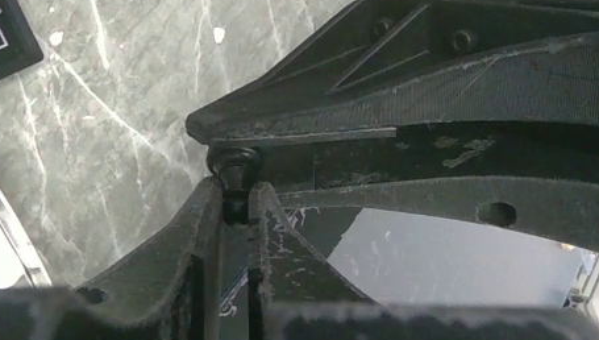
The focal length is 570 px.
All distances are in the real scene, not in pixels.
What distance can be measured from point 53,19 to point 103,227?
12.0 cm

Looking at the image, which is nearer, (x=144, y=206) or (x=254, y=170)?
(x=254, y=170)

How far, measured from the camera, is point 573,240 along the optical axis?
0.15 meters

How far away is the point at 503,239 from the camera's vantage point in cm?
63.4

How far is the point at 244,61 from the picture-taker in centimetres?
37.9

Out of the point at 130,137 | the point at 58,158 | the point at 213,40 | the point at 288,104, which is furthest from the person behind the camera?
the point at 213,40

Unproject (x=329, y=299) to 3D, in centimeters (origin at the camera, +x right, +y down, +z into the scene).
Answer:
(0.4, 1.6, 7.5)

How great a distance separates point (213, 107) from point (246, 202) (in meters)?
0.04

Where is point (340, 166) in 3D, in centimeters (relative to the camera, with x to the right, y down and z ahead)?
(1.1, -0.1, 15.7)

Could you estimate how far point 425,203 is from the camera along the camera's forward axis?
6.02 inches

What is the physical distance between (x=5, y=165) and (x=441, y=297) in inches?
16.42

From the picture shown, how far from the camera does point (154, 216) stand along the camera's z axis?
1.136 feet

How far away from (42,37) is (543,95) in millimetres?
252

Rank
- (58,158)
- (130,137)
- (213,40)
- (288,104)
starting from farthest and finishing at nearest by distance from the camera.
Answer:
(213,40)
(130,137)
(58,158)
(288,104)

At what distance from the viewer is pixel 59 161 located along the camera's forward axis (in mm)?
303

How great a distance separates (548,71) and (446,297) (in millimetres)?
469

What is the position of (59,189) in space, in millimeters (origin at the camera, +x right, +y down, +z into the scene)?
(-131, 10, 304)

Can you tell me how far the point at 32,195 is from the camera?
0.967ft

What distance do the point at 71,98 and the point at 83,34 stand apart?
0.04m

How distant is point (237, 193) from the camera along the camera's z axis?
0.14 meters

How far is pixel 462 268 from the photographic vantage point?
1.917 ft

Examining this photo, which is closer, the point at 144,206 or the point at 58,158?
the point at 58,158

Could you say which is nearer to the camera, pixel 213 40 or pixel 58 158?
pixel 58 158
